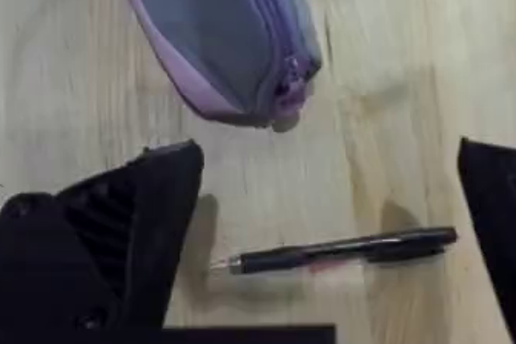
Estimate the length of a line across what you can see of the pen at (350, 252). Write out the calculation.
Physical span: about 14.0 cm
Edge pixels: (216, 271), (456, 238)
Span in the image = sqrt((456 - 216)^2 + (271 - 238)^2) = 242 px
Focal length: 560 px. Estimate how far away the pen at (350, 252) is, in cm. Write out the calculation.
Depth = focal length * physical span / span in the image = 560 * 14.0 / 242 = 32.4 cm
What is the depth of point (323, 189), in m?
0.329
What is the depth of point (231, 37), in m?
0.262
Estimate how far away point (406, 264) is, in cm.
33.2
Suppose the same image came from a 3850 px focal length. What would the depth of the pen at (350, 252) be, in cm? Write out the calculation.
Depth = focal length * physical span / span in the image = 3850 * 14.0 / 242 = 222.7 cm
